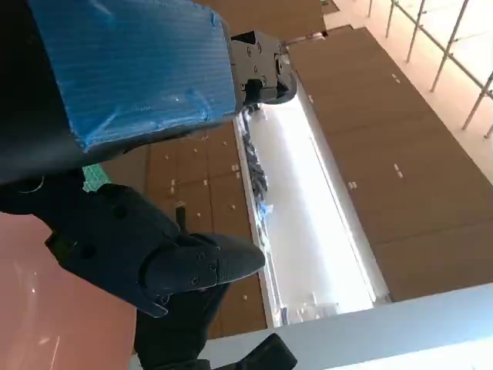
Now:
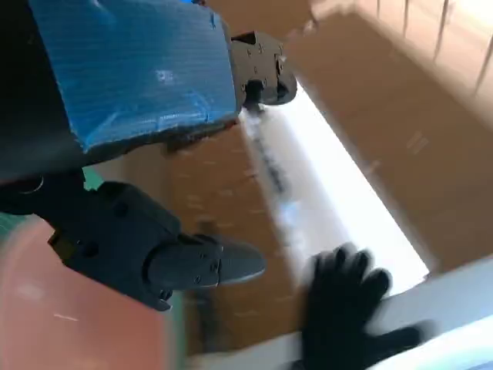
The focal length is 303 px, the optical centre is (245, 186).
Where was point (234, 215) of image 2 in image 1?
[210, 206]
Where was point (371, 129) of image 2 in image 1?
[359, 147]
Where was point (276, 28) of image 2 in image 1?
[286, 29]
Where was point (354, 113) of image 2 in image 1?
[345, 129]
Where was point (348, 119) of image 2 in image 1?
[338, 134]
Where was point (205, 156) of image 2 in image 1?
[191, 141]
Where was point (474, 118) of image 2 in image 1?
[455, 157]
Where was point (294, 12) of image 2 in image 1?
[306, 17]
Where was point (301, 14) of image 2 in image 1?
[312, 20]
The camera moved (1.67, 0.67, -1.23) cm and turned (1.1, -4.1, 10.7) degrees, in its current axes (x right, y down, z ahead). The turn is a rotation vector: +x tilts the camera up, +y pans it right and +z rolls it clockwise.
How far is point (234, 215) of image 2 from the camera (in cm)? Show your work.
Same point in image 1: (210, 206)
Lens distortion: small
Without the rotation = (210, 206) rotated by (-1.1, 4.1, -10.7) degrees = (237, 216)
Disparity in x = 237 - 234 = 3 px, too small to triangulate
Estimated depth ~ 217.8 cm
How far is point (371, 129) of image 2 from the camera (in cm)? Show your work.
Same point in image 1: (359, 147)
Lens distortion: small
Without the rotation = (359, 147) rotated by (-1.1, 4.1, -10.7) degrees = (375, 129)
Disparity in x = 375 - 371 = 4 px, too small to triangulate
Estimated depth ~ 210.6 cm
